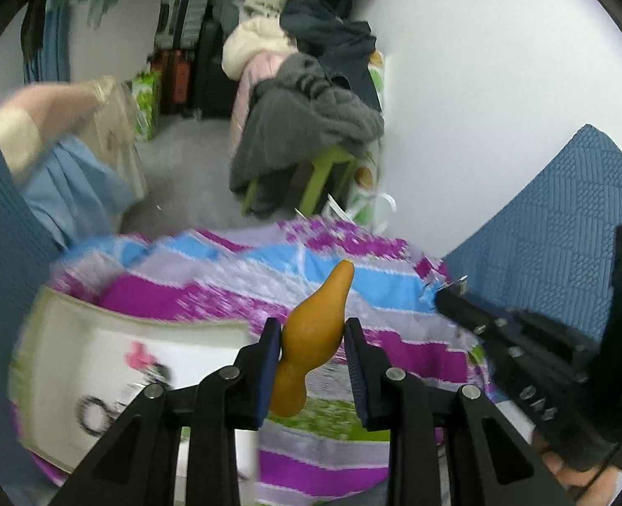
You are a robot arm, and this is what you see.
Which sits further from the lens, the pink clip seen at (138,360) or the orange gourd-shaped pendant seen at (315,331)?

the pink clip

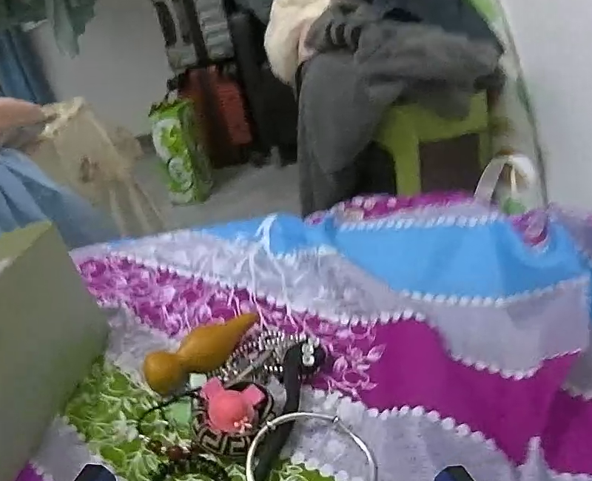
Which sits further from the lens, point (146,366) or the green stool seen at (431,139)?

the green stool seen at (431,139)

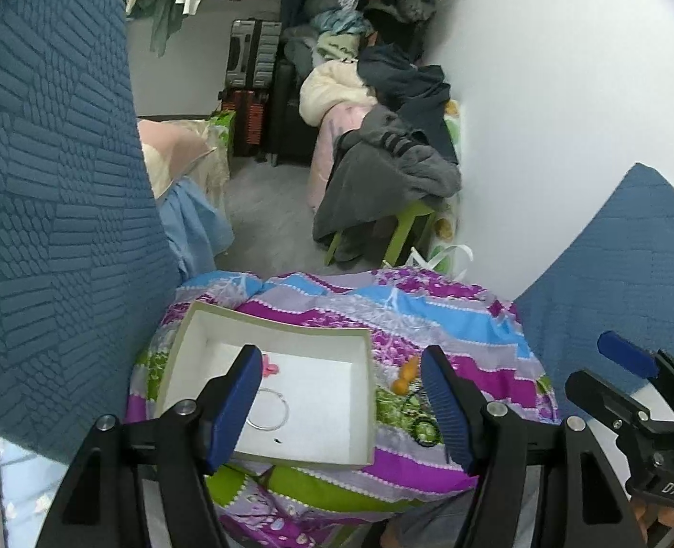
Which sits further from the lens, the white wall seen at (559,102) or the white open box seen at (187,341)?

the white wall

